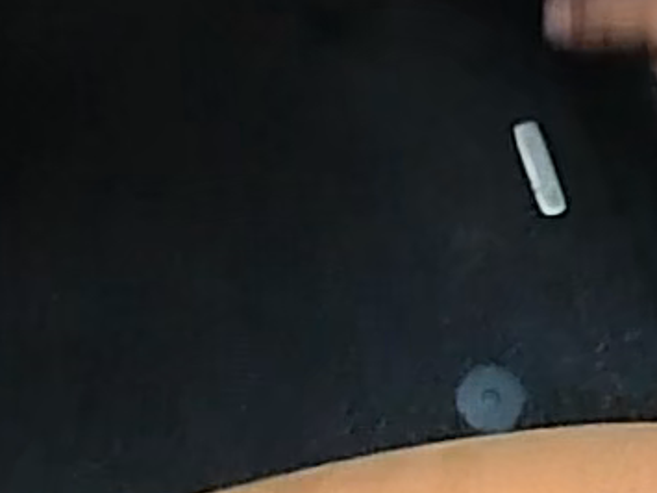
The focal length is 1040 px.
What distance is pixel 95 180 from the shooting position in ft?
2.15

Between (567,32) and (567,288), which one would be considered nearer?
(567,32)

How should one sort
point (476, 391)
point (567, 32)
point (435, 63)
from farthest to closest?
point (435, 63)
point (476, 391)
point (567, 32)

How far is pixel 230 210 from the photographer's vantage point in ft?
2.19

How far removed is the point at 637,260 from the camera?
64.0cm

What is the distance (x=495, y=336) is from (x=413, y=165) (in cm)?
12.4

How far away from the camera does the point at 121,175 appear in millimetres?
659

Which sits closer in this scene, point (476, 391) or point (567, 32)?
point (567, 32)

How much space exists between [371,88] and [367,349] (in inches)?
6.79

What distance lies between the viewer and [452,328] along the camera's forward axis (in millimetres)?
641

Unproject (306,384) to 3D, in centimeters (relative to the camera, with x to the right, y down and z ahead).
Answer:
(-1.3, 8.3, 62.7)

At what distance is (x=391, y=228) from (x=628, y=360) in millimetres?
165

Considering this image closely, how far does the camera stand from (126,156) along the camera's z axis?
663 mm

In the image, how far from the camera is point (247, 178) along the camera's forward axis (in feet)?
2.21

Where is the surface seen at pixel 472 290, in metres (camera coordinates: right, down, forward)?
(0.090, 0.027, 0.651)

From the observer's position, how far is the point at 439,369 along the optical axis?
62.9 centimetres

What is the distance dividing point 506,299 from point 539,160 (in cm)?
9.4

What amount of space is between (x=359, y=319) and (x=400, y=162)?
0.11 metres

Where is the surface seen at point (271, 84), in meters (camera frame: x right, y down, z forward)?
(-0.038, -0.106, 0.676)

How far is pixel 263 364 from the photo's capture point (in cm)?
63.3

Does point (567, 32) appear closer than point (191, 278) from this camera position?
Yes

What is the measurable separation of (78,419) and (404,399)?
0.19m

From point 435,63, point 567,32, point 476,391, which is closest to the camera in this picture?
point 567,32
